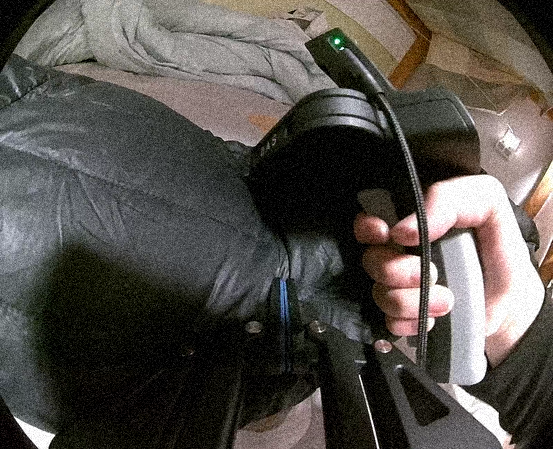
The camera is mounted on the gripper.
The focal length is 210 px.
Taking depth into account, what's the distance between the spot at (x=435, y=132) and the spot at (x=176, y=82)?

47.0 cm

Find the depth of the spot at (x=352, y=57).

7.6 cm

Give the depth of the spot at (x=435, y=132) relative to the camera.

5.4 cm

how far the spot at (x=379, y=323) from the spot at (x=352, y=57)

14.7 cm

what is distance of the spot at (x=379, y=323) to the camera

10.4 cm

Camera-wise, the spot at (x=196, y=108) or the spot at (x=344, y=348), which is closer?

the spot at (x=344, y=348)

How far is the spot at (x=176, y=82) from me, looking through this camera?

32.8 cm

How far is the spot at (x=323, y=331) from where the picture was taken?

8.1 cm

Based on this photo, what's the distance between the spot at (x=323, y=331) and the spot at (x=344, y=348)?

1.4 cm

